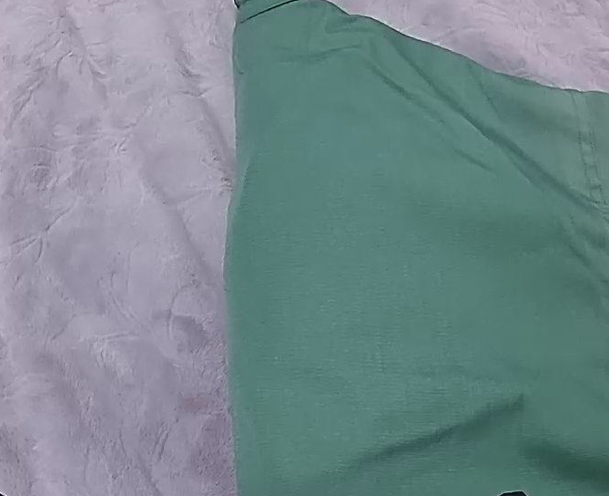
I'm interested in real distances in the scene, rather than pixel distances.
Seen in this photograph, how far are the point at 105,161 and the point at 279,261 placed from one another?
0.139 m

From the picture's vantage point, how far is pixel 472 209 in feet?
1.027

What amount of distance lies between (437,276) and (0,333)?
0.857ft

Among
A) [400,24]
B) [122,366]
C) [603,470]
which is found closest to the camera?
[603,470]

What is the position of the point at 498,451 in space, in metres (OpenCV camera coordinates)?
(0.100, 0.099, 0.260)

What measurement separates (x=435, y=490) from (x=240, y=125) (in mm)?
233

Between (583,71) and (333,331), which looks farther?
(583,71)

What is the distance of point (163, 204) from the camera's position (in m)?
0.331

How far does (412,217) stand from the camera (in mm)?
312

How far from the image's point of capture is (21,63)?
395mm

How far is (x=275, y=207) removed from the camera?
319mm

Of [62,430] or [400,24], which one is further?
[400,24]

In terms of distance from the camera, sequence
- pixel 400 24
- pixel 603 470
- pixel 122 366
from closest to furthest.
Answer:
pixel 603 470 → pixel 122 366 → pixel 400 24

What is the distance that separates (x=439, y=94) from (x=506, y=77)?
46mm

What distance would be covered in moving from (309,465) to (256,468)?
0.027 m

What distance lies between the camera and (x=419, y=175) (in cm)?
32.3

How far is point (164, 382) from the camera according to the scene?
0.298 metres

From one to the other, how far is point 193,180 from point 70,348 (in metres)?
0.124

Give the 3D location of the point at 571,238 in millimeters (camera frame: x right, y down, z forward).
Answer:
(155, -10, 303)

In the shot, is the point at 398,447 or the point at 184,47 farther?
the point at 184,47

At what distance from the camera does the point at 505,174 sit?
1.057 ft

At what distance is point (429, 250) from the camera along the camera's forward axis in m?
0.303

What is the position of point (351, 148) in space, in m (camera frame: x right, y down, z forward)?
(0.028, -0.059, 0.330)
